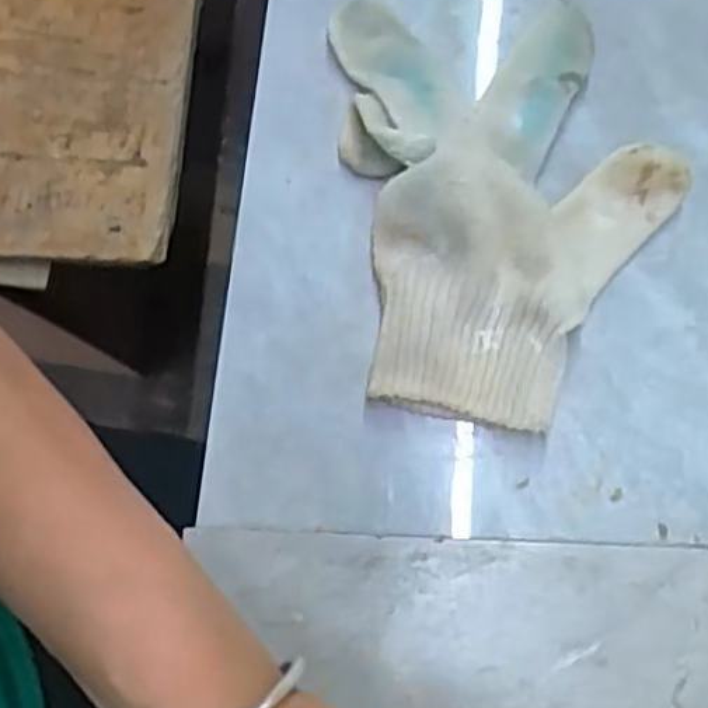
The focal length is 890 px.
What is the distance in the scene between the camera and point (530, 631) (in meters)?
0.299

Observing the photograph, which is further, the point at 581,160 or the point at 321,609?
the point at 581,160

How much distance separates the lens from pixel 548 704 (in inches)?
11.62

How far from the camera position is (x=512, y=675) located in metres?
0.298

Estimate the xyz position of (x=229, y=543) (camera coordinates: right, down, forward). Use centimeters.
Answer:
(-4.4, 6.7, 31.2)

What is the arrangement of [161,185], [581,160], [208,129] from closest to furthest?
[581,160] → [161,185] → [208,129]

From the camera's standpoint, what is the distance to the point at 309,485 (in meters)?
0.320

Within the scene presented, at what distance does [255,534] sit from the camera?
1.027 ft

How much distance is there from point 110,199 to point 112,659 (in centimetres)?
43.0

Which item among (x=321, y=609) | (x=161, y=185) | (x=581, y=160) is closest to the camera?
(x=321, y=609)

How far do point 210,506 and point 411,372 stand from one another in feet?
0.286

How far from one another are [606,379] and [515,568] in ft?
0.249

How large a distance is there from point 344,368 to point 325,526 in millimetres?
58

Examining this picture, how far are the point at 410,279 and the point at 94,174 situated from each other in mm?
352

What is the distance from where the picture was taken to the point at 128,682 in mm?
229

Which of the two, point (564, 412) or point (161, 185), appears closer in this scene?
point (564, 412)

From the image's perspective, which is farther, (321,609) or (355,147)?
(355,147)

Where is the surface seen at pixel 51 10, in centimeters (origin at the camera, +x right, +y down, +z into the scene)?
(-21.1, -24.0, 62.6)

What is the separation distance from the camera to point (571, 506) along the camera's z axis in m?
0.315

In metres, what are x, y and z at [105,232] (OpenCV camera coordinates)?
(-0.168, -0.083, 0.604)

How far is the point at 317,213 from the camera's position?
339 mm

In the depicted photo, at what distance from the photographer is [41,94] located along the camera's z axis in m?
0.633

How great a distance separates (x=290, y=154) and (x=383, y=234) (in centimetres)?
5.9
